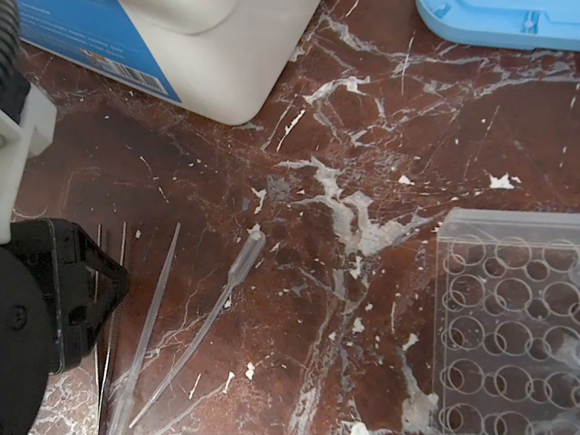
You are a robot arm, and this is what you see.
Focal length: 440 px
Seen from the camera, pixel (295,422) lies at a depth of 24.9 cm.
The range from the camera to pixel (319,198) is 29.0 cm.
Of pixel (558,387) and pixel (84,43), the camera is closer to pixel (558,387).
Along the camera's viewing axis, pixel (331,269) is 27.5 cm out.
